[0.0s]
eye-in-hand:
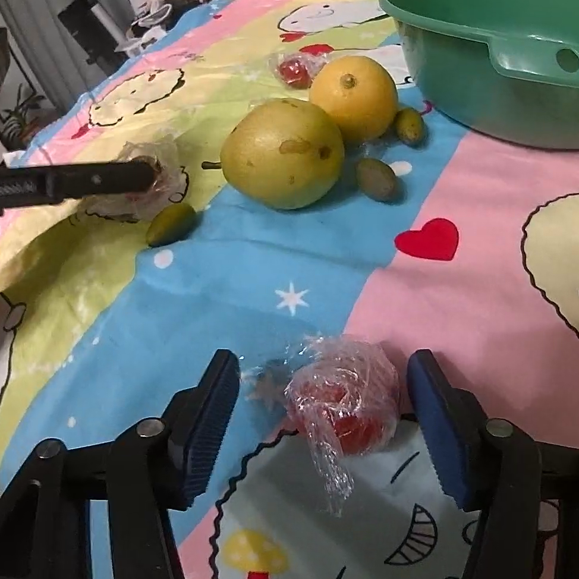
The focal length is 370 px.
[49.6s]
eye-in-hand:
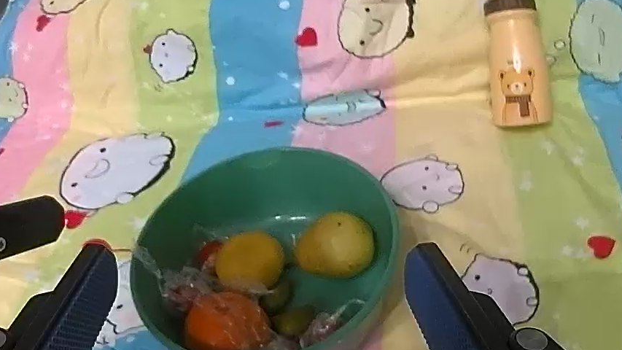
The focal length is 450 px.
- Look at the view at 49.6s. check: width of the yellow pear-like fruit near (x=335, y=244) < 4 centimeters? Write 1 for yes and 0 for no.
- 0
